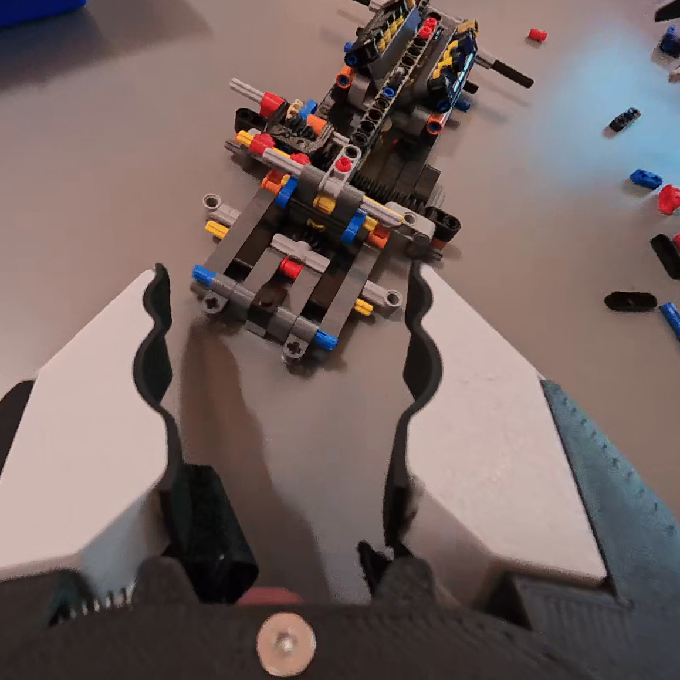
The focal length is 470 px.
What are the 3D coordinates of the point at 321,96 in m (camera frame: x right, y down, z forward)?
(-0.011, -0.124, 0.231)

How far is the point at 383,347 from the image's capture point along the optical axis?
0.187 meters

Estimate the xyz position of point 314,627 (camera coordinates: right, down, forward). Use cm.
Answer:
(-0.3, 3.0, 5.2)

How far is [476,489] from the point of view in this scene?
7.3 cm

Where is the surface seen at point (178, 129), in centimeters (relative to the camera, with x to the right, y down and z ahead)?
(-7.3, -9.5, 19.9)

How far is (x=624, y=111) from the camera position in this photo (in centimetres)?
28.5

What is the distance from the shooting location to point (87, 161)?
0.593 feet

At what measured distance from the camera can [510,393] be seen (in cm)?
9.1

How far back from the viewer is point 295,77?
23.1cm

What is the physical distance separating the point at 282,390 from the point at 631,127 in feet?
0.854

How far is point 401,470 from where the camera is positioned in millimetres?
76

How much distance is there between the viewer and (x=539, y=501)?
0.238 ft

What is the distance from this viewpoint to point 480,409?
87 mm
